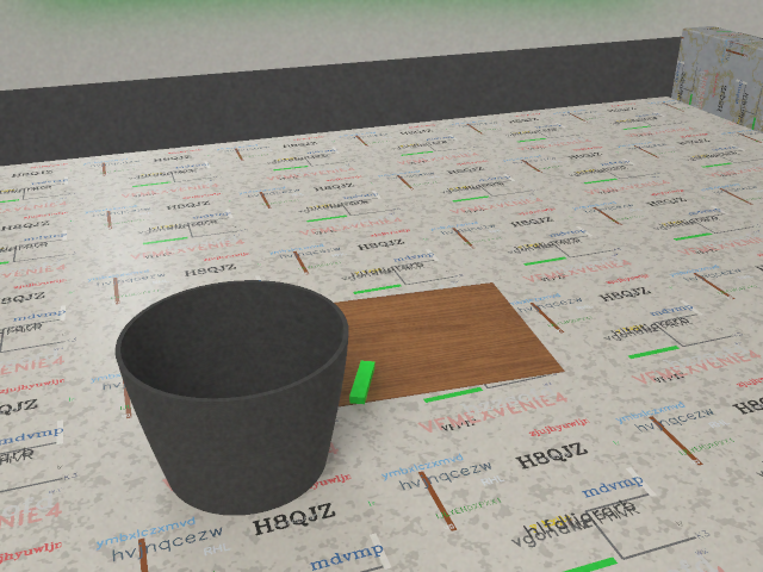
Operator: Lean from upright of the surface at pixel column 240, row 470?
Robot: 11 degrees.
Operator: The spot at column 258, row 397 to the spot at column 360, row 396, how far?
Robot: 22 centimetres.
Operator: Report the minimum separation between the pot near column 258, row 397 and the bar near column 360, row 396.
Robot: 5 centimetres.
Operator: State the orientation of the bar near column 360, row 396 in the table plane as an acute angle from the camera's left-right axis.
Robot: 81 degrees.
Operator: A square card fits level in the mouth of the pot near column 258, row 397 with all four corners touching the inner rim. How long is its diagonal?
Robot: 18 centimetres.
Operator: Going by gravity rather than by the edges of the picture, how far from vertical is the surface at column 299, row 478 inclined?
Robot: 12 degrees.
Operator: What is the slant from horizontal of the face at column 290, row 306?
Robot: 83 degrees.
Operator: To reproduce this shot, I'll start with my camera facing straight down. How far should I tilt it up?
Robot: 62 degrees.
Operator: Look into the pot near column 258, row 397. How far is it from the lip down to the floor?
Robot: 13 centimetres.
